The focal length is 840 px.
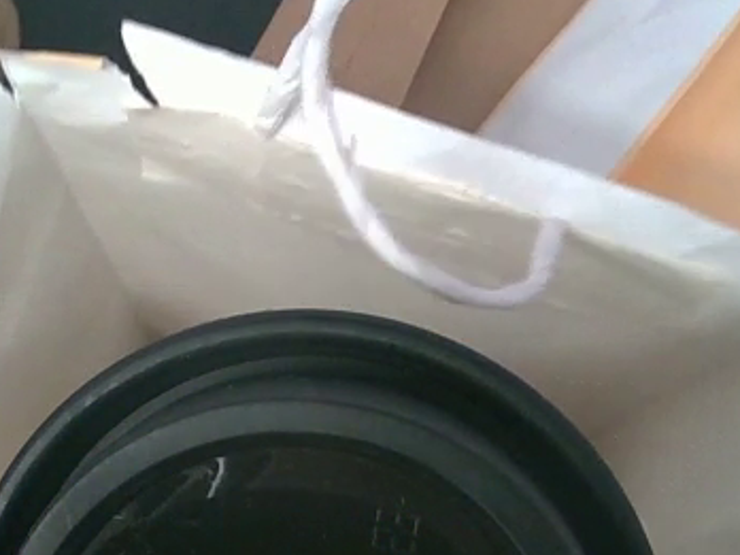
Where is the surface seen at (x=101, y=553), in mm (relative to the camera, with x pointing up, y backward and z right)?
(-30, -86, -29)

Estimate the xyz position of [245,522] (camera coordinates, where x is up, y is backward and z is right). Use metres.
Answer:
(-0.027, -0.088, -0.014)

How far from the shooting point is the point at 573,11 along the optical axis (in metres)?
0.572

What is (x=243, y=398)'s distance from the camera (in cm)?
8.8

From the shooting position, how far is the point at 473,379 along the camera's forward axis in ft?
0.326

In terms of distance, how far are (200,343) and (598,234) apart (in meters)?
0.123

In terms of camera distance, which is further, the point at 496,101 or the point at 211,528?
the point at 496,101

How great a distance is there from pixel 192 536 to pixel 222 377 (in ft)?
0.065

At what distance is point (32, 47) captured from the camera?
54.8 cm

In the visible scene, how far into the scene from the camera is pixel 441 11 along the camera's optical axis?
54.1 centimetres

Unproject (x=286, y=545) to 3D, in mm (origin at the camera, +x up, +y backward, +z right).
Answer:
(-29, -88, -9)

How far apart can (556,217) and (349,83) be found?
343mm

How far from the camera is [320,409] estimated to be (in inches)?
3.41

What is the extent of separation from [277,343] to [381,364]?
0.013 metres

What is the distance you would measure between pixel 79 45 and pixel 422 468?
1.763 feet

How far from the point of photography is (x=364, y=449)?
0.087 m

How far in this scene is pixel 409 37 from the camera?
0.533m

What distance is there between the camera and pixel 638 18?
1.704ft
